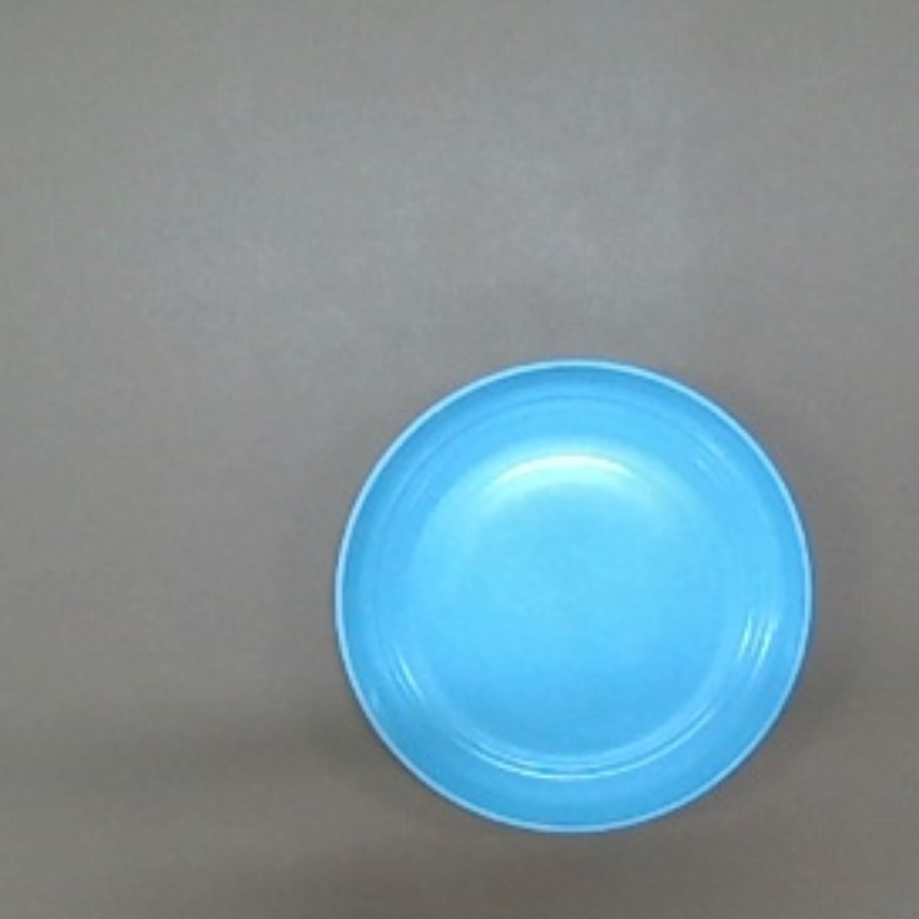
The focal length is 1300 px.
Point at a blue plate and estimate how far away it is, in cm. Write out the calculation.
Position in the image: (578, 571)
Edge pixels: (337, 597), (809, 597)
Apparent size = 809 - 337 = 472 px
Physical size ≈ 19.6 cm
Depth = focal length * physical size / apparent size = 1300 * 19.6 / 472 = 54.0 cm
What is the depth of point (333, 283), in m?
0.543
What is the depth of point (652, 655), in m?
0.563
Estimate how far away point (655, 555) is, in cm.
55.7
